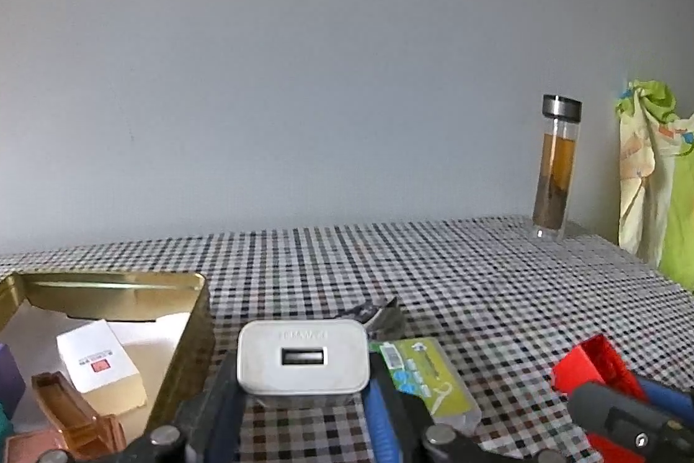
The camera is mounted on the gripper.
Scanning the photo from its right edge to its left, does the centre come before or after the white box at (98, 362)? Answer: before
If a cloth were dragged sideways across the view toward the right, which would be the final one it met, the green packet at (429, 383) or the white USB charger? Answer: the green packet
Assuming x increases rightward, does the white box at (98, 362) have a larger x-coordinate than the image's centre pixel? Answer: no
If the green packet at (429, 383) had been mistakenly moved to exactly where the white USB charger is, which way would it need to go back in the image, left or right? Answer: right
